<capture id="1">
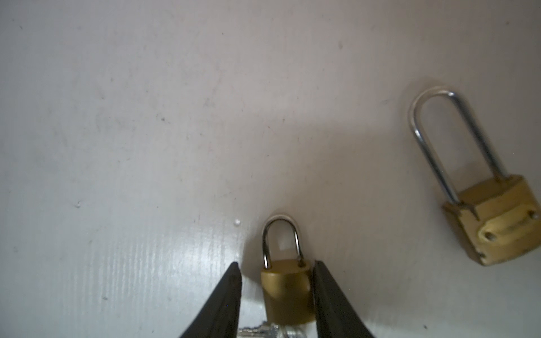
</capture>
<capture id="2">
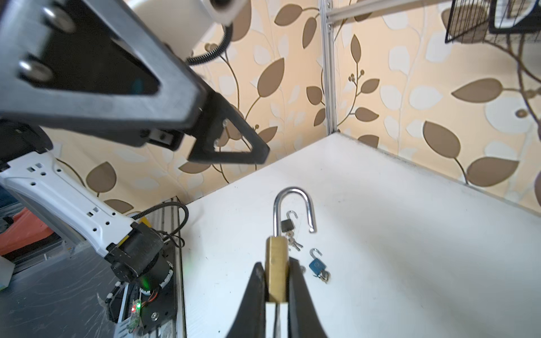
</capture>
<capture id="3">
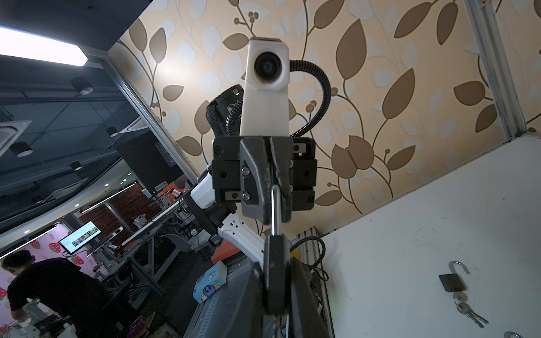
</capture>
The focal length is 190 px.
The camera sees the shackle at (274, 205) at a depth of 10 cm.
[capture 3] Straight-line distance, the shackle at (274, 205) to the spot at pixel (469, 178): 73 cm.
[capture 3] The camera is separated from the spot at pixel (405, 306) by 40 cm.
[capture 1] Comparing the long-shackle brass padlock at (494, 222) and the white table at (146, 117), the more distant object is the white table.
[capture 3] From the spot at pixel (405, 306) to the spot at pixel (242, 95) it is 51 cm.
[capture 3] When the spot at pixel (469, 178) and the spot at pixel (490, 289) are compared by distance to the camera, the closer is the spot at pixel (490, 289).
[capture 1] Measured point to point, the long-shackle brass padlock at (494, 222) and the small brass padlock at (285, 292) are 9 cm apart.
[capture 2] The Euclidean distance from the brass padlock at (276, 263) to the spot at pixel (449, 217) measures 53 cm.
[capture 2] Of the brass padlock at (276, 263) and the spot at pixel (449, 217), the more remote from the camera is the spot at pixel (449, 217).
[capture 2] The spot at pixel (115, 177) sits 60 cm from the camera.
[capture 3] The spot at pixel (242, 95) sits 25 cm from the camera.
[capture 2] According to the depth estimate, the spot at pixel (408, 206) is 47 cm from the camera.
